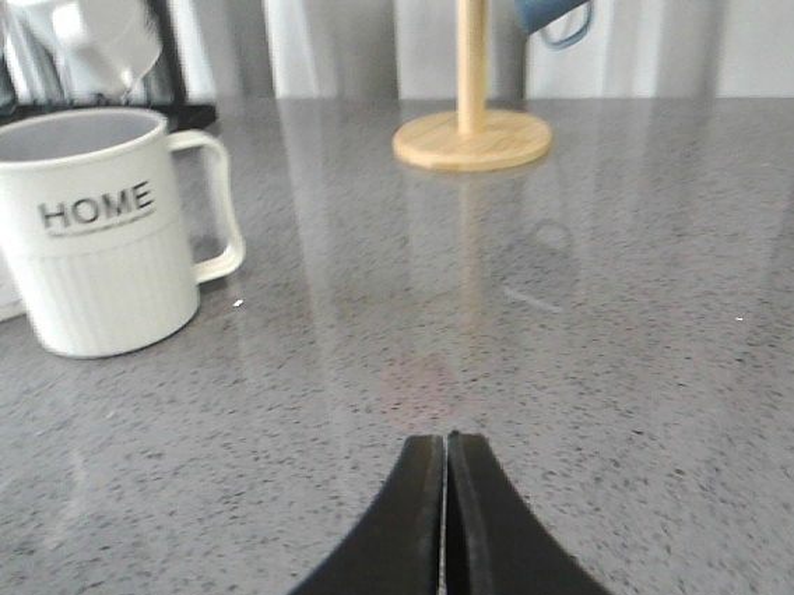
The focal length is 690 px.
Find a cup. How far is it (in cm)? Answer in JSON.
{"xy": [94, 240], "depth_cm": 29.9}
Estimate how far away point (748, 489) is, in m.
0.242
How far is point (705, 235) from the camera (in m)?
0.425
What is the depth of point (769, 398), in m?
0.286
